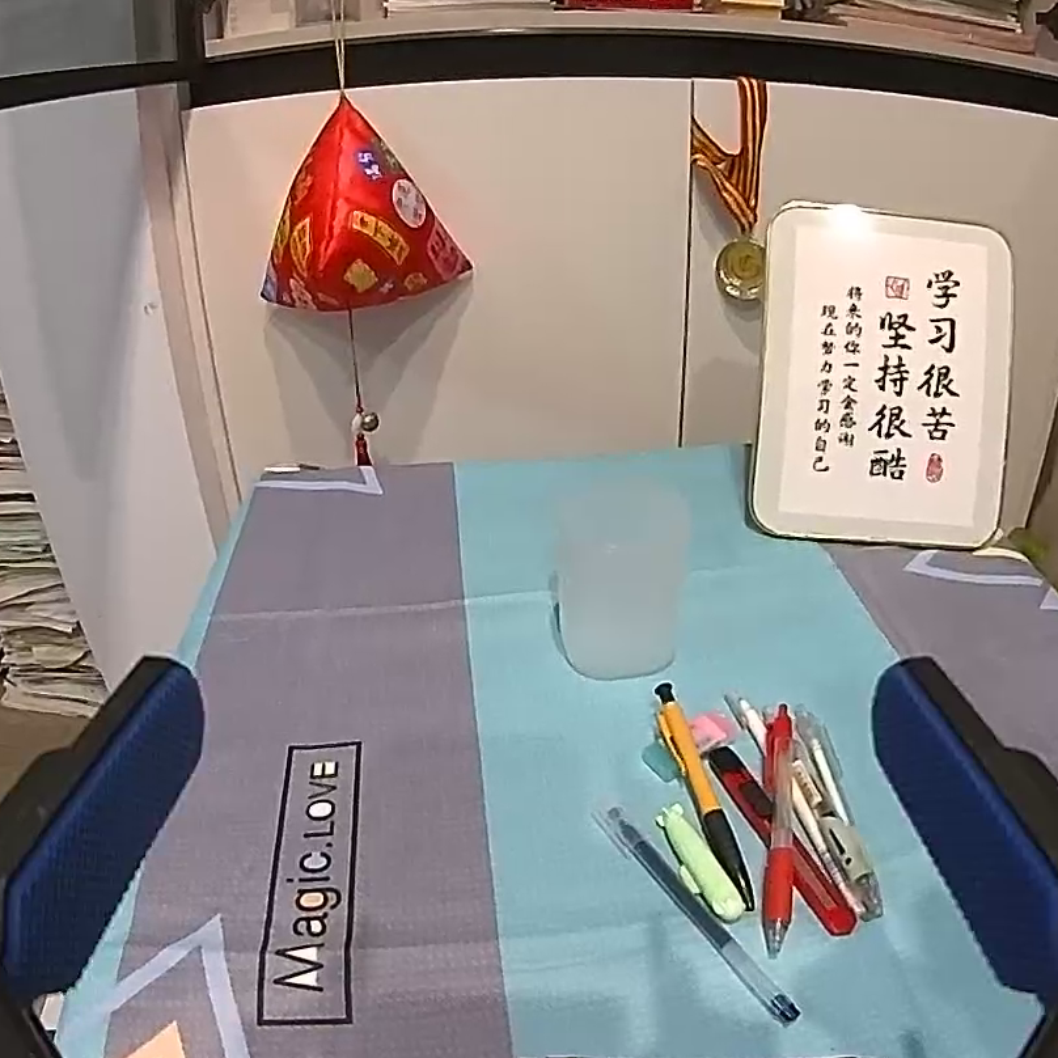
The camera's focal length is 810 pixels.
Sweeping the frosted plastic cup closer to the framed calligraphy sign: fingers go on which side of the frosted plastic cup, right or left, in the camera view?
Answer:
Left
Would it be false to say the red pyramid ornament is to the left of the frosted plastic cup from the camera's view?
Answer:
No
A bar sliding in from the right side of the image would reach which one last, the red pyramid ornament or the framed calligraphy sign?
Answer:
The red pyramid ornament
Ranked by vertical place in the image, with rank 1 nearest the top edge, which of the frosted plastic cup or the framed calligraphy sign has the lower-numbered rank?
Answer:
The framed calligraphy sign
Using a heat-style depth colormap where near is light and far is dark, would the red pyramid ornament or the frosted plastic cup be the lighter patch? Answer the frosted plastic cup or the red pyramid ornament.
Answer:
The frosted plastic cup
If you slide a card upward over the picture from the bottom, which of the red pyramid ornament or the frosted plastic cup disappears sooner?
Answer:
The frosted plastic cup
